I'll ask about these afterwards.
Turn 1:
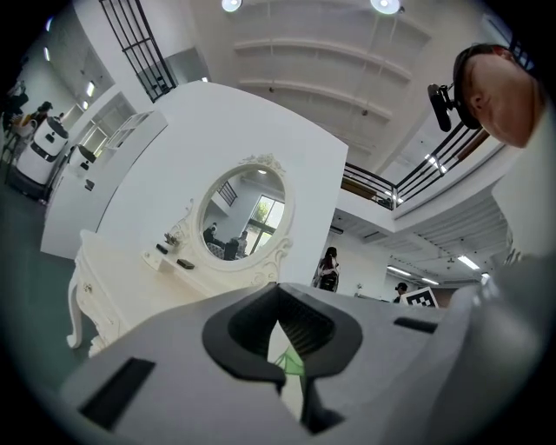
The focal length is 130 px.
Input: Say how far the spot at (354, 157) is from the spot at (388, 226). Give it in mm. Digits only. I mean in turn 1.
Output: 3540
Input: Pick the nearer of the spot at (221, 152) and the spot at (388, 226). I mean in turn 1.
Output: spot at (221, 152)
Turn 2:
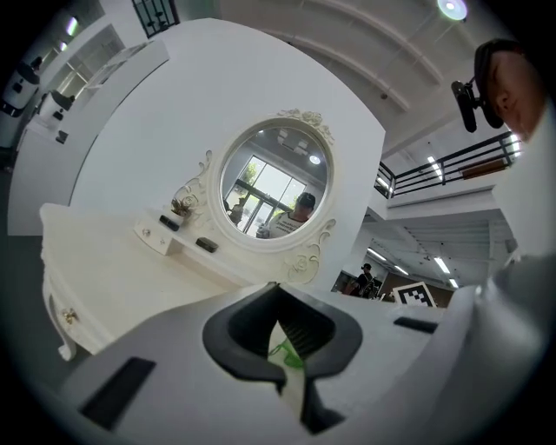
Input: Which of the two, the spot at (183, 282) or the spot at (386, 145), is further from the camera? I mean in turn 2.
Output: spot at (386, 145)
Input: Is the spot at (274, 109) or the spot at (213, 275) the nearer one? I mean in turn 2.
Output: spot at (213, 275)
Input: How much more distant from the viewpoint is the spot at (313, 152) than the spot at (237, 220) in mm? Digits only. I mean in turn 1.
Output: 133
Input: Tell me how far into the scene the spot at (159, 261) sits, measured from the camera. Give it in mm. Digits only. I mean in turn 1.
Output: 475
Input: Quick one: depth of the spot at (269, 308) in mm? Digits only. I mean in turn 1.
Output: 92
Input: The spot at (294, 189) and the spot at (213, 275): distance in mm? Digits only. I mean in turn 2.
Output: 478
